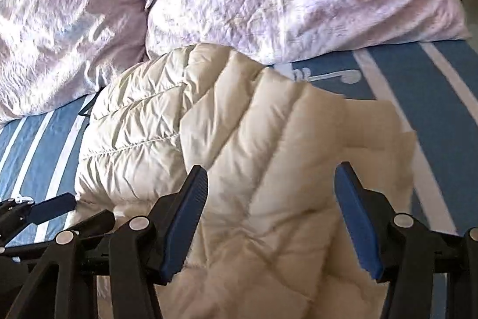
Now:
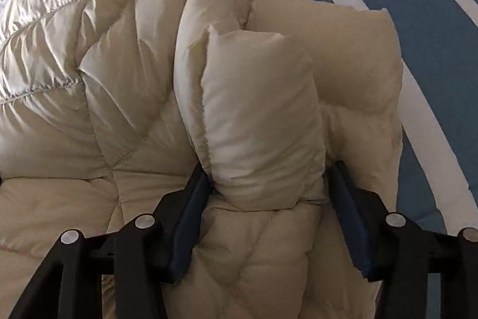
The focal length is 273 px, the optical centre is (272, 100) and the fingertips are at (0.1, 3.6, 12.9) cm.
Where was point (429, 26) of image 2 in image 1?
[441, 122]
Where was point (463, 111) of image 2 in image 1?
[456, 182]
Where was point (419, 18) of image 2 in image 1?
[435, 116]
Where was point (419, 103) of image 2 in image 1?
[428, 175]
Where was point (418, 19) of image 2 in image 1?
[434, 117]
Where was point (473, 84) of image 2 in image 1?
[466, 164]
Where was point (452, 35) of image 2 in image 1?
[456, 129]
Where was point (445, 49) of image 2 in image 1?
[449, 139]
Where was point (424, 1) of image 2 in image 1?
[440, 104]
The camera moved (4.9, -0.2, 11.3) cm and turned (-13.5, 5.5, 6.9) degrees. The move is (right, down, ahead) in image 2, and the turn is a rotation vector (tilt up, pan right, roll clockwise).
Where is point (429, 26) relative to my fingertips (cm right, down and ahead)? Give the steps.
Same point in image 1: (441, 122)
Lens distortion: too large to triangulate
Depth by eye ~ 20.7 cm
Right of the camera ~ 14.0 cm
Down from the camera ~ -6.7 cm
From the fingertips = (right, down, depth) - fingertips = (14.0, -6.7, 20.7) - (0.1, 3.6, 12.9) = (13.9, -10.3, 7.8) cm
Would the fingertips close on that exact spot? no
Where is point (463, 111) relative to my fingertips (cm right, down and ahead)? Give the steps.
Same point in image 1: (456, 182)
Lens distortion: too large to triangulate
Depth by eye ~ 16.4 cm
Right of the camera ~ 14.0 cm
Down from the camera ~ 0.8 cm
From the fingertips = (right, down, depth) - fingertips = (14.0, 0.8, 16.4) - (0.1, 3.6, 12.9) = (13.9, -2.8, 3.5) cm
Would the fingertips close on that exact spot? no
